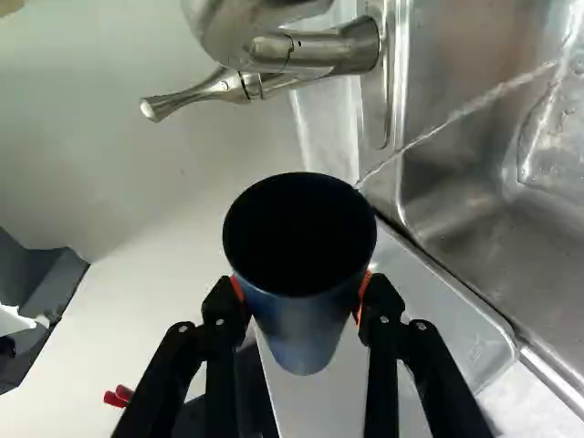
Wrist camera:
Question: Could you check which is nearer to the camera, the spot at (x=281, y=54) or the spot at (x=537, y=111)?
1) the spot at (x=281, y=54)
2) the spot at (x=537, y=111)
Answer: 1) the spot at (x=281, y=54)

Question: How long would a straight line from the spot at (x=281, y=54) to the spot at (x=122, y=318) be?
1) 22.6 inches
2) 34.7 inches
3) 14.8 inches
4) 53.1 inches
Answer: 1) 22.6 inches

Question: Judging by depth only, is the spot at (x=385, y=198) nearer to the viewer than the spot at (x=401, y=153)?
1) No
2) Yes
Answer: 1) No

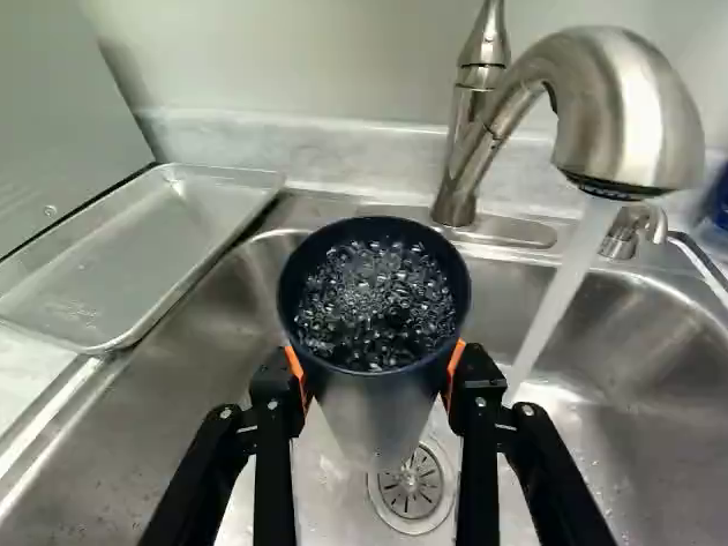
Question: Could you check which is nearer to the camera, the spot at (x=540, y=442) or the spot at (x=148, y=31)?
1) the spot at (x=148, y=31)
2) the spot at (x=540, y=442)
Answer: 2) the spot at (x=540, y=442)

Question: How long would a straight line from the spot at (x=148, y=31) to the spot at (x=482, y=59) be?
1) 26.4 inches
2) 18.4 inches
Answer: 2) 18.4 inches

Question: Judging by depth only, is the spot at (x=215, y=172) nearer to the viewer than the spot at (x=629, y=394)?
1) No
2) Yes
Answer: 1) No

